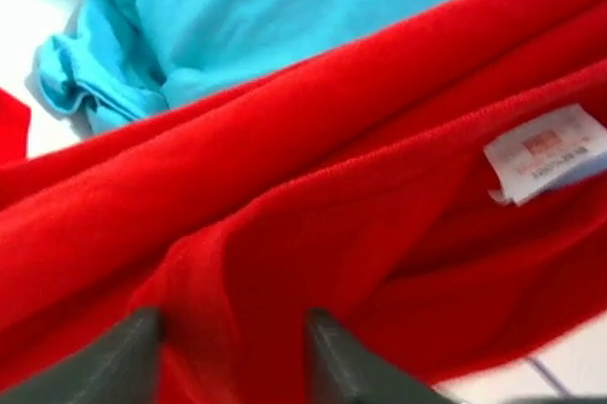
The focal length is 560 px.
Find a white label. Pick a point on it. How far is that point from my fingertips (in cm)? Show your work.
Where the fingertips would meet: at (230, 318), depth: about 14.9 cm
White label: at (549, 146), depth: about 16.2 cm
Ahead = object depth - fingertip depth = 16.2 - 14.9 = 1.3 cm
Right of the fingertips: about 9.3 cm
Down from the fingertips: about -4.9 cm
Straight-line distance = sqrt(ahead^2 + right^2 + down^2) = sqrt(1.3^2 + 9.3^2 + (-4.9)^2) = 10.6 cm
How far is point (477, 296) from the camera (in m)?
0.171
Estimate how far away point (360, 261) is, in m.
0.162
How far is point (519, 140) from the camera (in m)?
0.164
